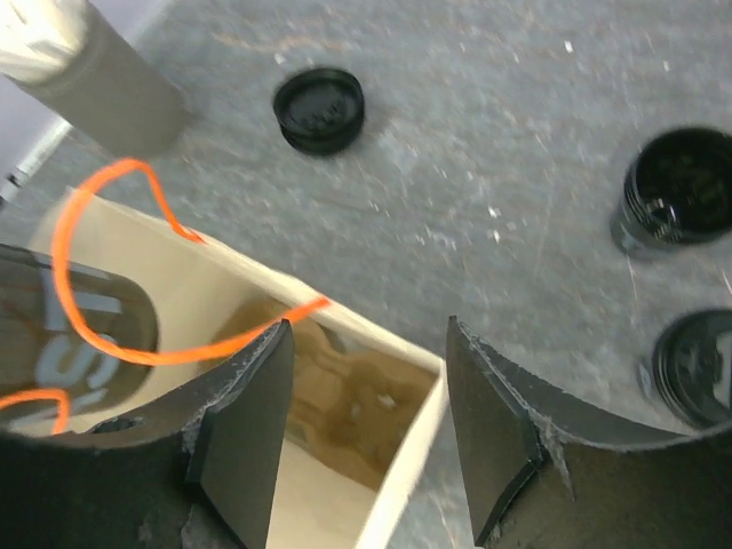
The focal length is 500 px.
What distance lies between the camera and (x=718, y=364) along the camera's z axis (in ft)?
1.07

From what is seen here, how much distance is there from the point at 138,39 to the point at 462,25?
1.348 feet

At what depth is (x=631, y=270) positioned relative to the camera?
0.45m

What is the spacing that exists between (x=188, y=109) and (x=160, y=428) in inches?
23.44

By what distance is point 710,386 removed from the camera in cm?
32.5

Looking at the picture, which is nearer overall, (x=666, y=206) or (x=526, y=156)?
(x=666, y=206)

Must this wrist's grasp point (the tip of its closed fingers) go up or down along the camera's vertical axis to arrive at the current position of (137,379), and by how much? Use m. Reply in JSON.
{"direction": "down", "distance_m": 0.031}

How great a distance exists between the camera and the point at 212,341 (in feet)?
1.47

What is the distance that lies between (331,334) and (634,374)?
0.890 ft

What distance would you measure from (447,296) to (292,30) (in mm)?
376

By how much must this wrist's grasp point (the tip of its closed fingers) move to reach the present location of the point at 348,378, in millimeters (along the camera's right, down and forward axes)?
(-17, 75, 291)

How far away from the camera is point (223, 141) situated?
22.54 inches

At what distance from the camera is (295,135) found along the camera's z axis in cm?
50.0

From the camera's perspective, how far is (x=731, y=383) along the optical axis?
1.061 feet

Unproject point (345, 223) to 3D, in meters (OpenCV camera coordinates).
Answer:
(-0.021, -0.053, 0.517)

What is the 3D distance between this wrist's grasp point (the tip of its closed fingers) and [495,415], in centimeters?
6.4

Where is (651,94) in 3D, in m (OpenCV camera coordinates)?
(0.288, -0.182, 0.491)

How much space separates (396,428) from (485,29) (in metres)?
0.44

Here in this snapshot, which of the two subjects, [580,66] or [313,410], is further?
[580,66]

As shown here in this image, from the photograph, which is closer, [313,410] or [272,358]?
[272,358]

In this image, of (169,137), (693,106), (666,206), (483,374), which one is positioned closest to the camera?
(483,374)

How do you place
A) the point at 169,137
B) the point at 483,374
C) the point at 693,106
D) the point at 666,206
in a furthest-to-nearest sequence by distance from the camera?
the point at 169,137 → the point at 693,106 → the point at 666,206 → the point at 483,374

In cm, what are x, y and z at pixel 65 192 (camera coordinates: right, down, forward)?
(-36.2, -9.9, 59.7)

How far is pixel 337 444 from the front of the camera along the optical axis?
420 mm

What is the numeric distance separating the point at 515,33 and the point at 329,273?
1.090 feet

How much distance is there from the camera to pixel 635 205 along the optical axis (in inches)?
14.22

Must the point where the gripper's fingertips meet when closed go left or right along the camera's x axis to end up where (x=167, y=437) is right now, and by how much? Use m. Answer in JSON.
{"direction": "left", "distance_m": 0.026}
